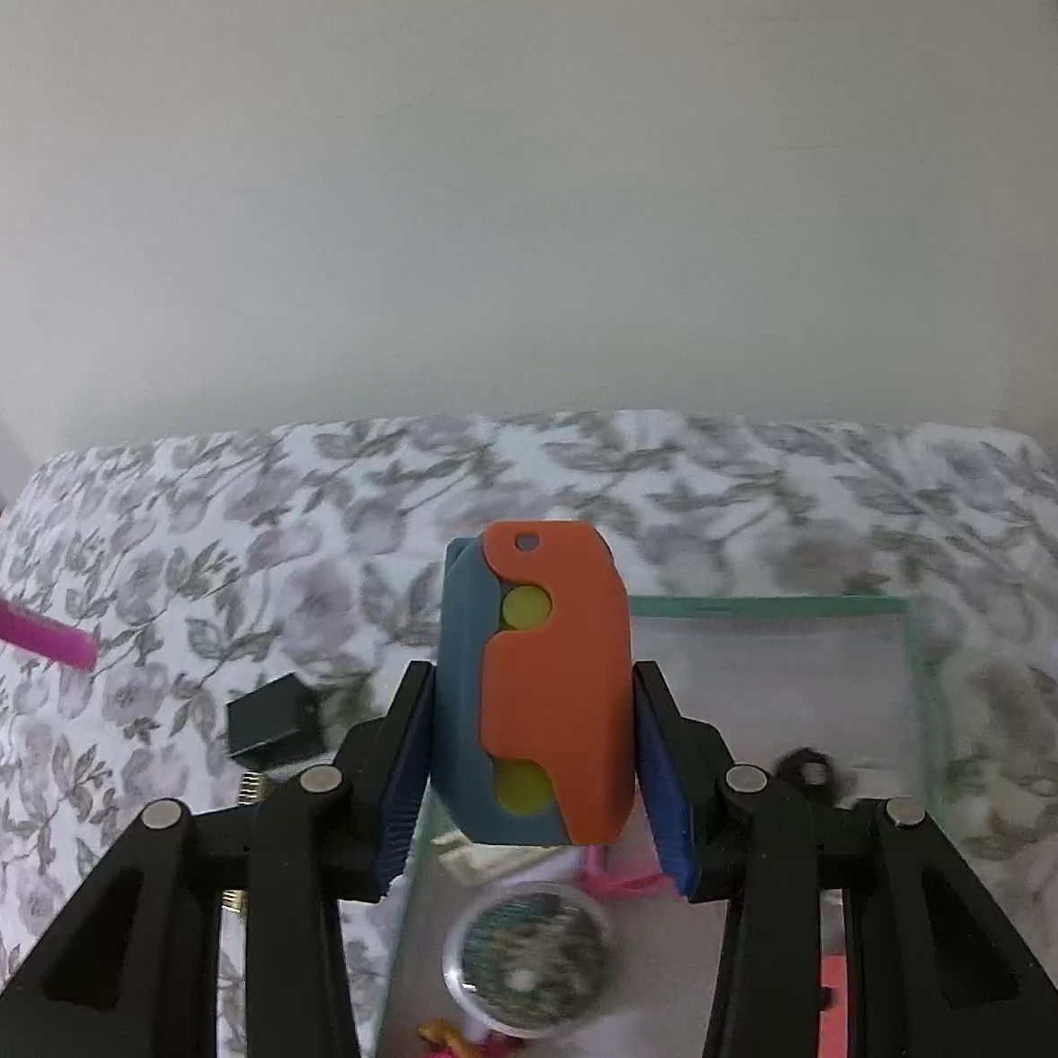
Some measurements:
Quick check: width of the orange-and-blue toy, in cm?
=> Approximately 3.9 centimetres.
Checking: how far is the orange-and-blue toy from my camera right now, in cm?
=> Approximately 9.9 centimetres.
